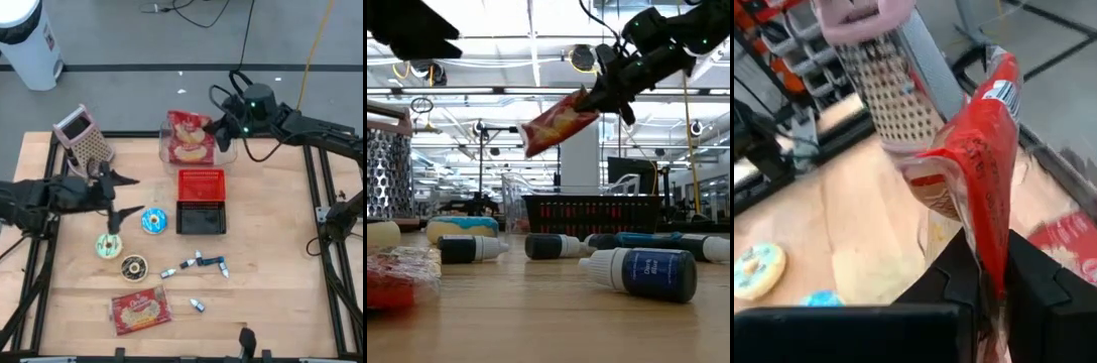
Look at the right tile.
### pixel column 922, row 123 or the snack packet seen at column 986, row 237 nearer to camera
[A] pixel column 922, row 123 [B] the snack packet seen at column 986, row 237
B

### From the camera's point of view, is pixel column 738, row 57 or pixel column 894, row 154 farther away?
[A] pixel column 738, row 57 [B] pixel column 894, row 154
A

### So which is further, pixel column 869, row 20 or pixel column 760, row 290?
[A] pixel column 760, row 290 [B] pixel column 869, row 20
A

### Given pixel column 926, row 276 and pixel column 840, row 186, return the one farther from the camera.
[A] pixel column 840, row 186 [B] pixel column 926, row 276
A

